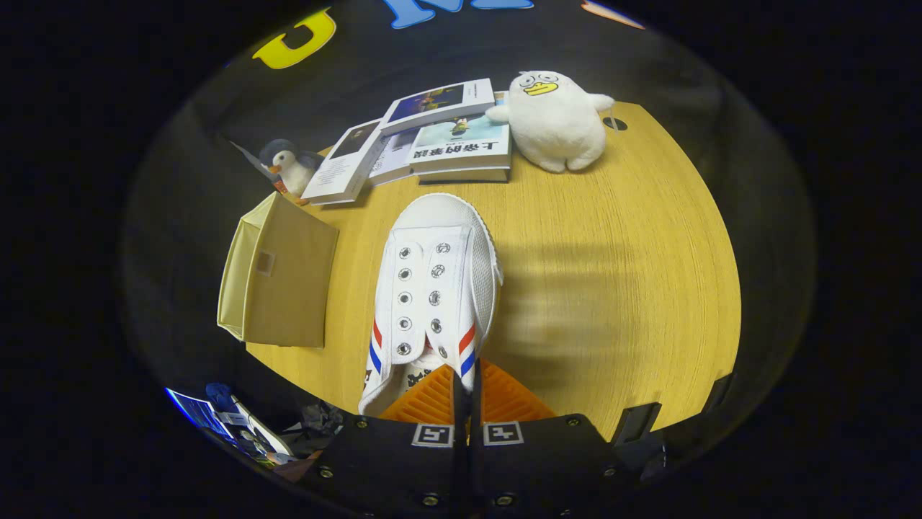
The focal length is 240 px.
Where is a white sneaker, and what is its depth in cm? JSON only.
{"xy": [435, 287], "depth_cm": 13.1}
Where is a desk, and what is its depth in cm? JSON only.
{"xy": [612, 287], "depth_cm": 26.1}
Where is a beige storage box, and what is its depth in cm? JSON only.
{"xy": [282, 277], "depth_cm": 29.5}
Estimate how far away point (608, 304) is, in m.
0.256
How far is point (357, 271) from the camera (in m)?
0.397
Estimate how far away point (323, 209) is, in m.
0.504
